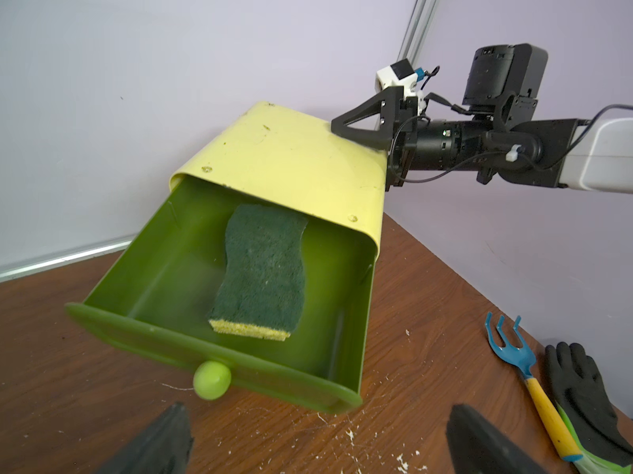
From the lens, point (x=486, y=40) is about 52.6 cm away.
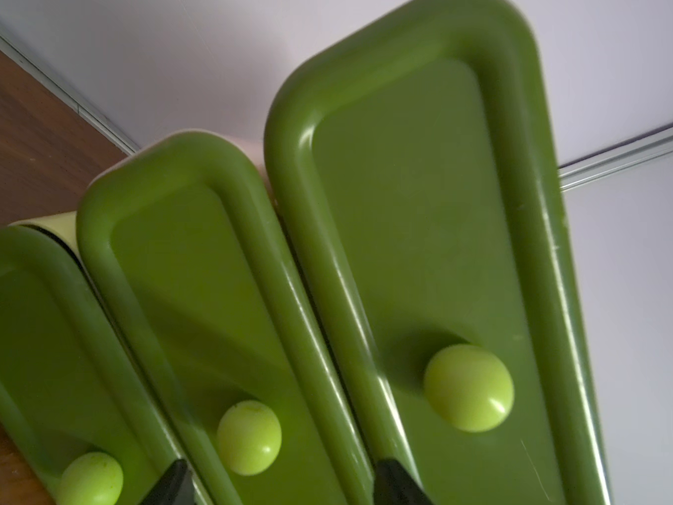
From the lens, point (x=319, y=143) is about 9.7 cm away.
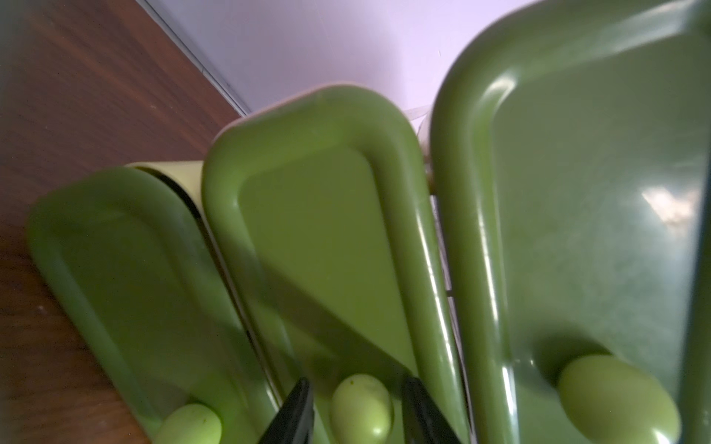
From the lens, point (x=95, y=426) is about 10.5 cm away.
